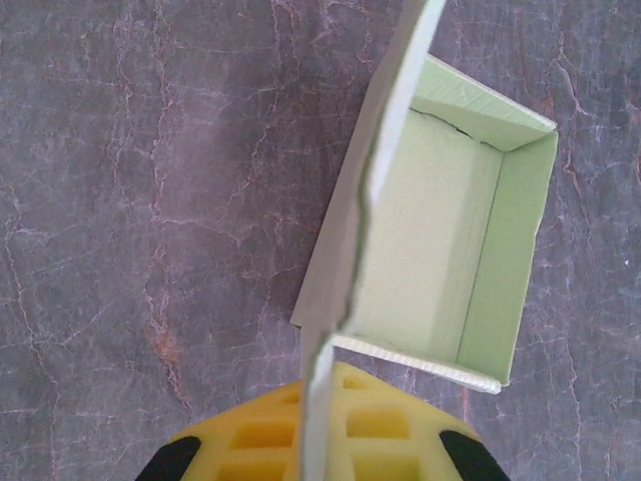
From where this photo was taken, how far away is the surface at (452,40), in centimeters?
25.3 centimeters from the camera.
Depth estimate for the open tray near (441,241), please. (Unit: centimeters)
22.9 centimeters.
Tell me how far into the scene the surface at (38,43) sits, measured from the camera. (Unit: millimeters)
That's 187 millimeters.
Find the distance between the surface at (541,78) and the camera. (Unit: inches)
Approximately 10.7 inches.
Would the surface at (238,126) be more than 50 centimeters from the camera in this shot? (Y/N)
N.
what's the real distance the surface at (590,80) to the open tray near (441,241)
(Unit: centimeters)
~18.0 centimeters
